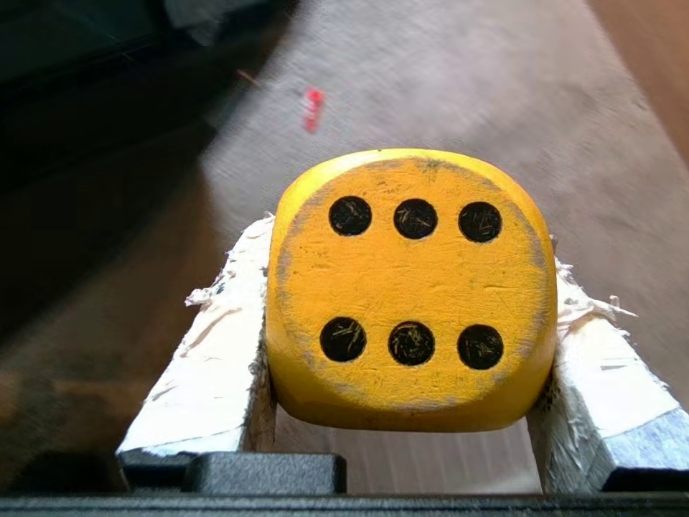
the spot at pixel (359, 115) z distance from camera (centimeters): 71.7
the spot at pixel (638, 33) distance from the spot at pixel (532, 82) (centimeters): 23.9
depth reading for the spot at pixel (369, 57) (centimeters): 73.8
